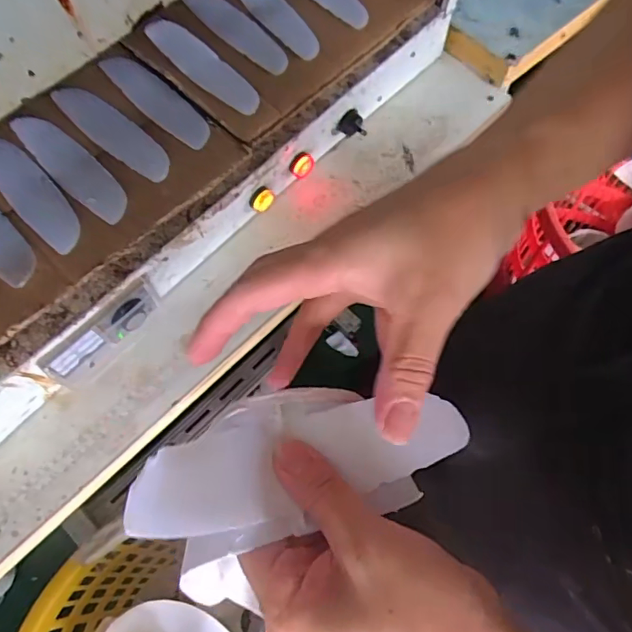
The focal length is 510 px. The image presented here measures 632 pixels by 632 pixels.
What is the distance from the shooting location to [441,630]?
0.179 metres

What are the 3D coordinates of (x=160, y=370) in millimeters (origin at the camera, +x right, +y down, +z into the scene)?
(-164, 58, 541)

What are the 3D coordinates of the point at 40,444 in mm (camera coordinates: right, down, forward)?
(-275, 128, 513)

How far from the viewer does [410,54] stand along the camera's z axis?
0.638m

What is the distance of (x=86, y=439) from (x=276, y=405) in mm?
358

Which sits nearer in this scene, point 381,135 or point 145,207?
point 145,207

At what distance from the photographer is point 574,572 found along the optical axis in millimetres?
262

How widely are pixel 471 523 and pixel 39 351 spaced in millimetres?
390

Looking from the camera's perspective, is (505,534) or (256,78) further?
(256,78)

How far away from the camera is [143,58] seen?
1.901ft

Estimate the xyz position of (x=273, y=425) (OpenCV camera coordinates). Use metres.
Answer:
(-0.020, 0.051, 0.240)

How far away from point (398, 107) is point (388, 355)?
1.814 feet

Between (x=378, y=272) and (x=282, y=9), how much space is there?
534 millimetres

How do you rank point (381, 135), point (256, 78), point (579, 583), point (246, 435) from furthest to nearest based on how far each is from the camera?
point (381, 135) > point (256, 78) > point (579, 583) > point (246, 435)

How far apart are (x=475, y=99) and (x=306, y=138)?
0.267 metres

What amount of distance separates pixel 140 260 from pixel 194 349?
11.34 inches

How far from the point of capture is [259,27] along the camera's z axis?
23.77 inches

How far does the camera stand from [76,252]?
1.608ft

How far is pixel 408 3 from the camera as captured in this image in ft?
2.032

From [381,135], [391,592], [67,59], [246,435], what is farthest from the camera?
[381,135]

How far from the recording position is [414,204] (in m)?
0.198

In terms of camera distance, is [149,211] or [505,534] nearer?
[505,534]

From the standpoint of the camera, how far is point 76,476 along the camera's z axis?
50.3cm
